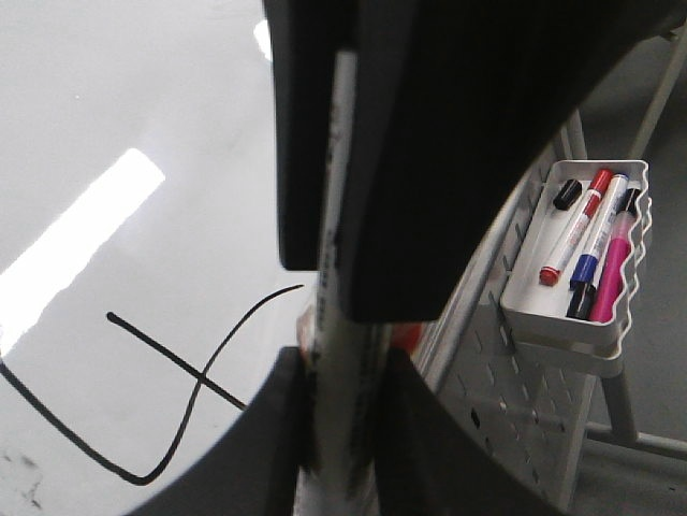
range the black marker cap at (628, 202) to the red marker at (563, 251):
7.9cm
